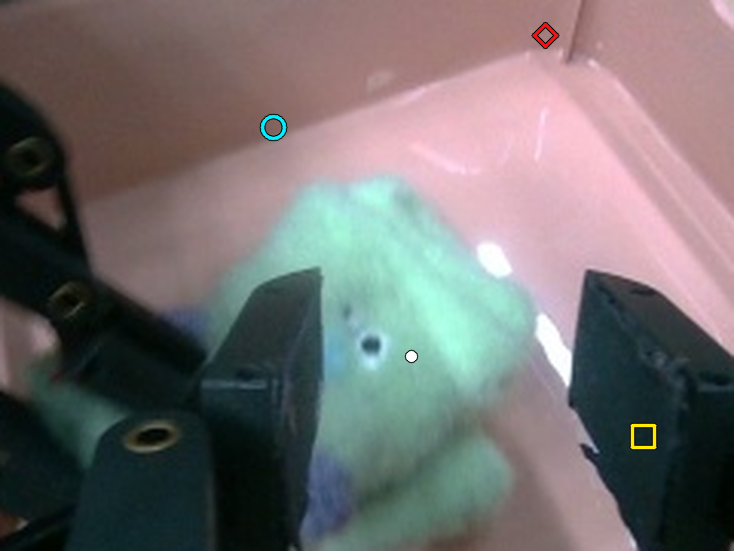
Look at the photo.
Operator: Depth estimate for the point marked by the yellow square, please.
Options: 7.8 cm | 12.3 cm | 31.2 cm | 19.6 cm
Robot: 7.8 cm
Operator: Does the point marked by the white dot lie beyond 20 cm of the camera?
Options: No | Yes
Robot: No
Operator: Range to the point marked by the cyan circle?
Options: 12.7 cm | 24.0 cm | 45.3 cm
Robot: 24.0 cm
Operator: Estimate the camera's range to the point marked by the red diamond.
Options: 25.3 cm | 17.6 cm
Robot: 25.3 cm
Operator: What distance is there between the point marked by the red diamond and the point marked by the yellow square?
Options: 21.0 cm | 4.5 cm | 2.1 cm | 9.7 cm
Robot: 21.0 cm
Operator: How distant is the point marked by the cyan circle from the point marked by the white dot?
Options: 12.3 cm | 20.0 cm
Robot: 12.3 cm
